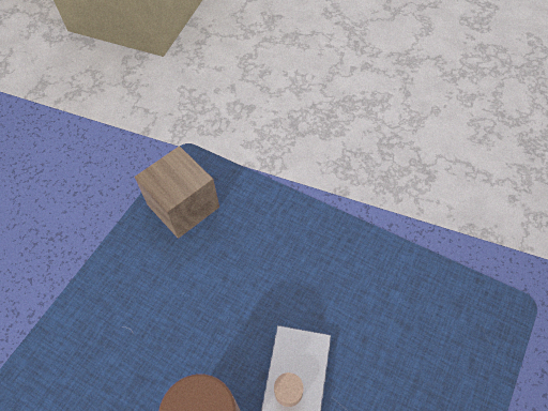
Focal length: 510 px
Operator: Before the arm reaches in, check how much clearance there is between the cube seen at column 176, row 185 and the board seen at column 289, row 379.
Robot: 10 centimeters
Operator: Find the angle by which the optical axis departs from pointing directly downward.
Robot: 31 deg
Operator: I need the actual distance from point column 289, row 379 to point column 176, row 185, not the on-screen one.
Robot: 15 centimeters
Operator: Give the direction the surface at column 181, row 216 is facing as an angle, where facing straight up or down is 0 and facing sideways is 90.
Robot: 90 deg
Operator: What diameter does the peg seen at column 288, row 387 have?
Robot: 2 centimeters
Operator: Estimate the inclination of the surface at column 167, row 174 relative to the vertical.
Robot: 90 deg
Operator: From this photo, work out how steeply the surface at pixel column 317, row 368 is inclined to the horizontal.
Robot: 0 deg
